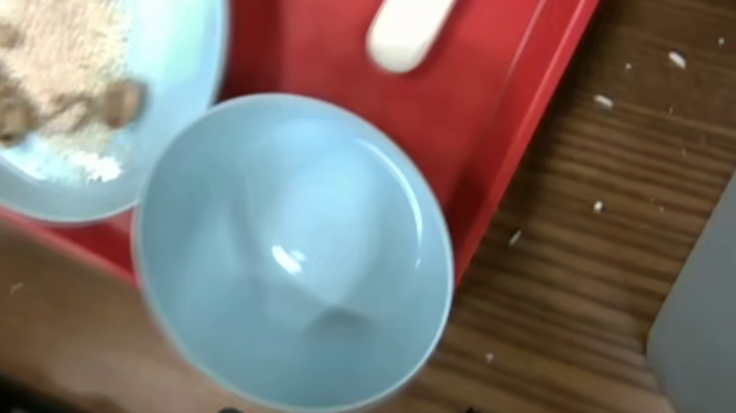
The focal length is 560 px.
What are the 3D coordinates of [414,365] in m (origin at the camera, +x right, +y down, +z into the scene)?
(0.016, 0.054, 0.188)

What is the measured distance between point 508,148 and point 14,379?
305 millimetres

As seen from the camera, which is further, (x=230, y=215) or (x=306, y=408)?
(x=230, y=215)

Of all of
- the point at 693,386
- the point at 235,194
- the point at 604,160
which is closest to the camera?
the point at 693,386

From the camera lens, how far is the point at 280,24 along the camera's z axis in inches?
8.66

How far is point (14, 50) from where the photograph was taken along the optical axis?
0.24 metres

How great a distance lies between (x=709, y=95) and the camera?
0.19 m

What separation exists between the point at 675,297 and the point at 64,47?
26.4 cm

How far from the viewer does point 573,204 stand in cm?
21.1

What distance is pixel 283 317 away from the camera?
0.25m

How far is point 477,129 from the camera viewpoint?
8.36 inches

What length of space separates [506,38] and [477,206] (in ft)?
0.20

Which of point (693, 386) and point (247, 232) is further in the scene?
point (247, 232)

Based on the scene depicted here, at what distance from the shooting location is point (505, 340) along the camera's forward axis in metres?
0.23

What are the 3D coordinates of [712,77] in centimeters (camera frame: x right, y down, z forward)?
(11.5, -4.3, 19.1)

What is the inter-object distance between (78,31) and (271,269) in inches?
5.10

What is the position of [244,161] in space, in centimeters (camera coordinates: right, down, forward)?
(-4.9, -1.7, 22.0)

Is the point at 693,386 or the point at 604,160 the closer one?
the point at 693,386

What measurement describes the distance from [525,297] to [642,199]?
0.06 m

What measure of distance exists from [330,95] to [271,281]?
8.6 cm

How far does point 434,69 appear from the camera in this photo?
0.691 ft

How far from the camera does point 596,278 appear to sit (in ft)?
0.71

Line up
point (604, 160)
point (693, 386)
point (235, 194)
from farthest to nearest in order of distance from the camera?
point (235, 194) → point (604, 160) → point (693, 386)
